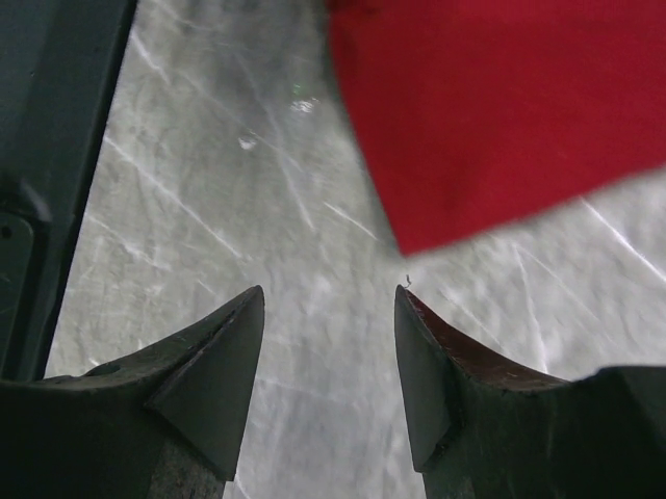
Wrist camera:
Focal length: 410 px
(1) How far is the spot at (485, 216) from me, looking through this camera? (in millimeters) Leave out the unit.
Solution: 194
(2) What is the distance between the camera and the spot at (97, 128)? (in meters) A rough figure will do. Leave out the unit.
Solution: 0.21
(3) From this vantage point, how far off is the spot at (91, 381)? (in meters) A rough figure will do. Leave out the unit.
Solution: 0.07
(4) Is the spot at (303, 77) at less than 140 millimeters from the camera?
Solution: no
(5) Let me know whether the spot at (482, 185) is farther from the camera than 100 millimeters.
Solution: yes
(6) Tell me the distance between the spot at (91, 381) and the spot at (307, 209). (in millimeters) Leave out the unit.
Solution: 143
